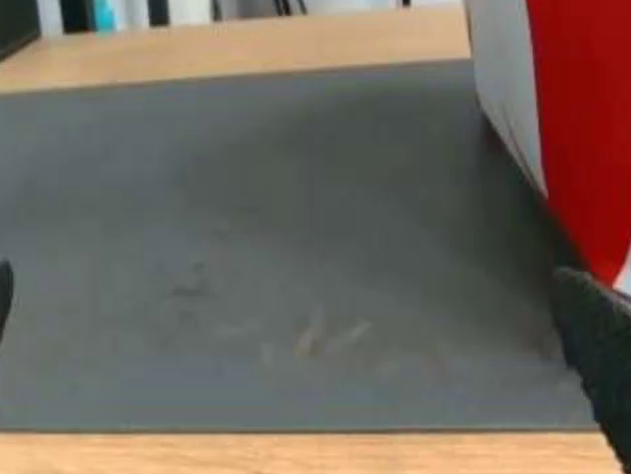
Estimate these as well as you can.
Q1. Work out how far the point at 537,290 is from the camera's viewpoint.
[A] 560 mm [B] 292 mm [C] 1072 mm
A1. [B] 292 mm

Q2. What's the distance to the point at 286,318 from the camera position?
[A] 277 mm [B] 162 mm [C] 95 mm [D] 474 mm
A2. [A] 277 mm

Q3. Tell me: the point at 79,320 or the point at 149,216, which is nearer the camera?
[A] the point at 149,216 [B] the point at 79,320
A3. [B] the point at 79,320

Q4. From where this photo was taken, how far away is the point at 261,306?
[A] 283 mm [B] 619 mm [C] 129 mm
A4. [A] 283 mm

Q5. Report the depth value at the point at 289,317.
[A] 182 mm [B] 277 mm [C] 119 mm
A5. [B] 277 mm

